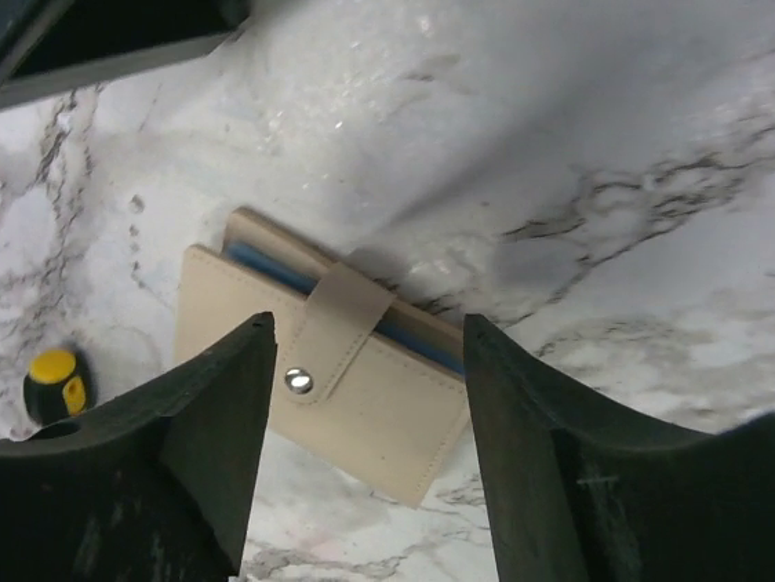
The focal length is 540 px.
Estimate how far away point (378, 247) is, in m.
0.169
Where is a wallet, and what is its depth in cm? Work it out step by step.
Position in the image: (361, 395)
Edge pixels: (182, 275), (459, 432)
Size in pixels = sqrt((459 - 182)^2 + (432 - 275)^2) = 318 px
Real size: about 10.6 cm
Depth = focal length * real size / size in pixels = 540 * 10.6 / 318 = 18.0 cm
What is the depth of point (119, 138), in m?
0.184
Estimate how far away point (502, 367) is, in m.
0.101
